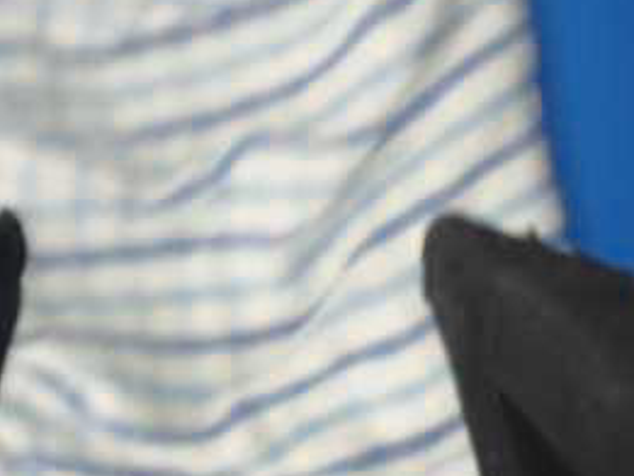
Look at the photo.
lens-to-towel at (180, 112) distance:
43 centimeters
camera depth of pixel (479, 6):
44 centimeters
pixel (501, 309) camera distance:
13 centimeters
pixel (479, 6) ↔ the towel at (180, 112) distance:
9 centimeters
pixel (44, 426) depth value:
41 centimeters
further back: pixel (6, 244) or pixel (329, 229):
pixel (329, 229)
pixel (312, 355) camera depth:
42 centimeters
